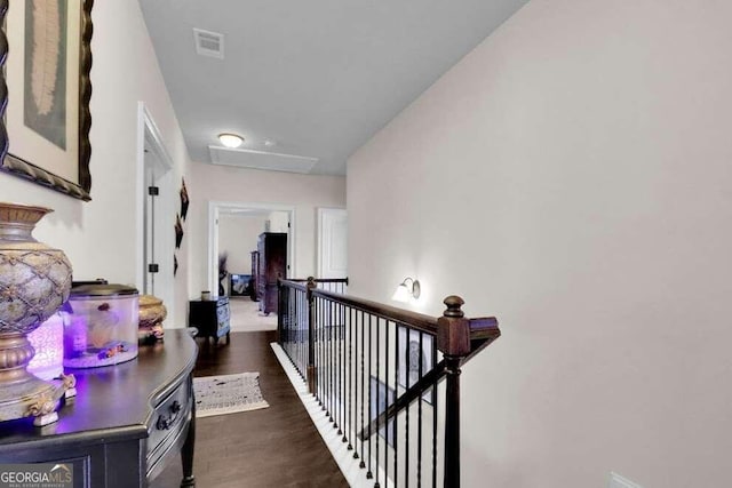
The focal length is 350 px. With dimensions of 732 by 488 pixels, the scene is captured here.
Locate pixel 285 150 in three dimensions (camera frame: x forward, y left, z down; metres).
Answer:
(4.70, 1.09, -1.27)

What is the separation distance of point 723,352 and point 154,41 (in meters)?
3.39

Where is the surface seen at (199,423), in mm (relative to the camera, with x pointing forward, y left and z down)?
(2383, 1141, 1231)

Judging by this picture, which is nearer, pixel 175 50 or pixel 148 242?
pixel 175 50

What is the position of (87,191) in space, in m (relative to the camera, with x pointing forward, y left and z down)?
(1.31, 1.05, -0.20)

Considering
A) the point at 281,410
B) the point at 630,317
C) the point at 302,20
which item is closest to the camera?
the point at 630,317

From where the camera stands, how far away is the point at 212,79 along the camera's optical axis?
284 centimetres

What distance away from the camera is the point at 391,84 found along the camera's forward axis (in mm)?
2984

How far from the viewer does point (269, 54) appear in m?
2.51

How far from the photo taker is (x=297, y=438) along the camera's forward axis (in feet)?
7.37

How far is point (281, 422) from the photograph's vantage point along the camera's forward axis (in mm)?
2439

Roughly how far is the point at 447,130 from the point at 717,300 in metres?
2.02

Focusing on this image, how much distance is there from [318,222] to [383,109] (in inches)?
110

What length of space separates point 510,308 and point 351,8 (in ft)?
6.66

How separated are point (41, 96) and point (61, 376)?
0.82 metres

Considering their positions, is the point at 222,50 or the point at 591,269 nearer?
the point at 591,269

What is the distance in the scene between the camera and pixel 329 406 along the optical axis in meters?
2.63

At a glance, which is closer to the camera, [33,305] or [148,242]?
[33,305]

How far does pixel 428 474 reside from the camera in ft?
9.56

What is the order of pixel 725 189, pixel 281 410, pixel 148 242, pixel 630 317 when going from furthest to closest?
pixel 148 242, pixel 281 410, pixel 630 317, pixel 725 189

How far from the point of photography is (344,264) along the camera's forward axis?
6031mm

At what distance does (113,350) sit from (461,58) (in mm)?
2748

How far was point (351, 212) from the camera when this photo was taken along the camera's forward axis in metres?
4.92
